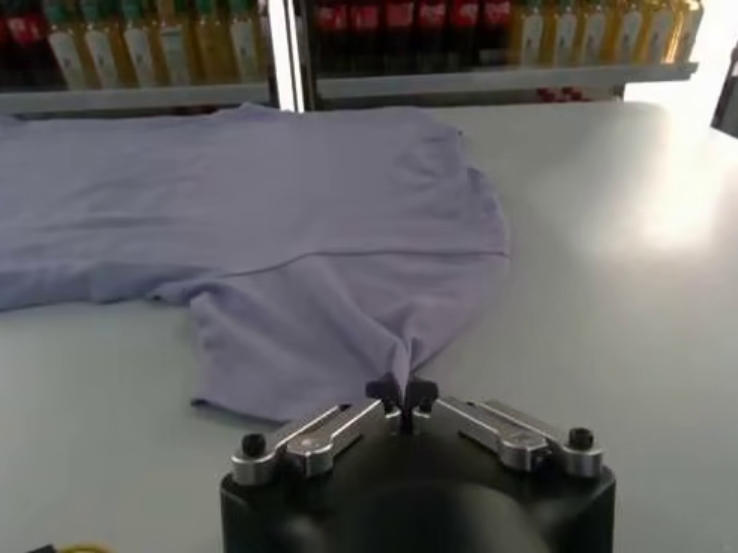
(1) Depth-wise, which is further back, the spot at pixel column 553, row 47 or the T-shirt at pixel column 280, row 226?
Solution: spot at pixel column 553, row 47
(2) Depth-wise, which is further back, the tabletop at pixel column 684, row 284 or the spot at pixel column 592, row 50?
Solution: spot at pixel column 592, row 50
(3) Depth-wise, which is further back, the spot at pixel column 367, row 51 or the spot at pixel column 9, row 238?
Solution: spot at pixel column 367, row 51
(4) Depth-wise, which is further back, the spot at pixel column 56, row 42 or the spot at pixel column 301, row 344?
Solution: spot at pixel column 56, row 42
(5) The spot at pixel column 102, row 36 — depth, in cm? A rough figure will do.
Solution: 104
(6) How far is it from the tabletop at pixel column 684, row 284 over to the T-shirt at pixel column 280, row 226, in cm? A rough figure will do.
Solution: 27
